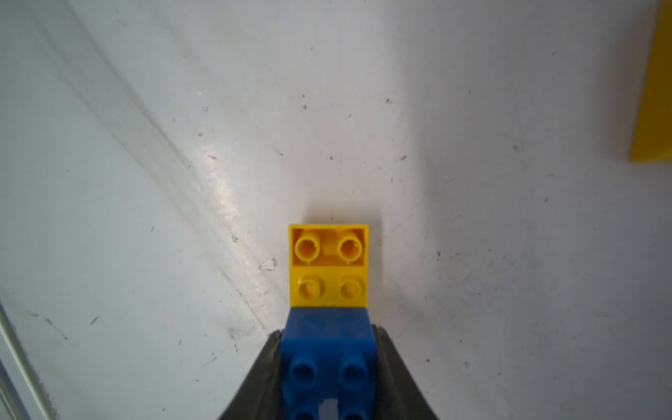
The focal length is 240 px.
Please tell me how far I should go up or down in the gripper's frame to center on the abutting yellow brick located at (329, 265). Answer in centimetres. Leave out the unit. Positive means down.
-2.9
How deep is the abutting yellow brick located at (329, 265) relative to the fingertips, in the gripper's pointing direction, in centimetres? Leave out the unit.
1.0
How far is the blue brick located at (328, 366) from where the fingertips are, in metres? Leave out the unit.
0.020
